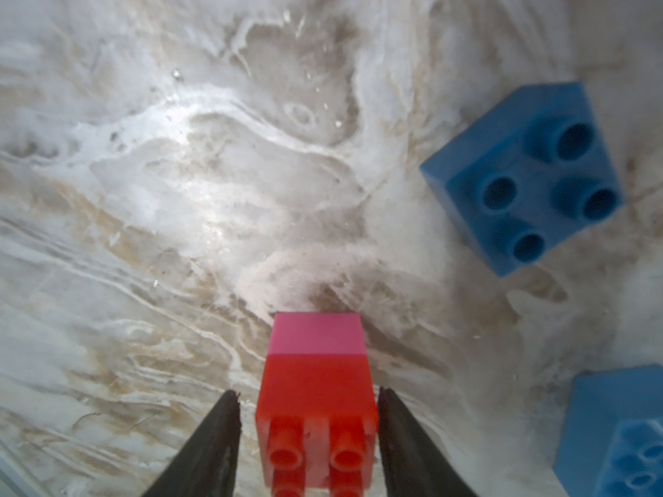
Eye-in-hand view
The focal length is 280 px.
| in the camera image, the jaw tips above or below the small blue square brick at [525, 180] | Below. |
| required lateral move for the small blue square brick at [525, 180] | Right. |
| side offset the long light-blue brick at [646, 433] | Right by 12 centimeters. |
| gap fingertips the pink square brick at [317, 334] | 2 centimeters. |
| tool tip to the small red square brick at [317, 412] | 2 centimeters. |
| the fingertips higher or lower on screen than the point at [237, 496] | Higher. |
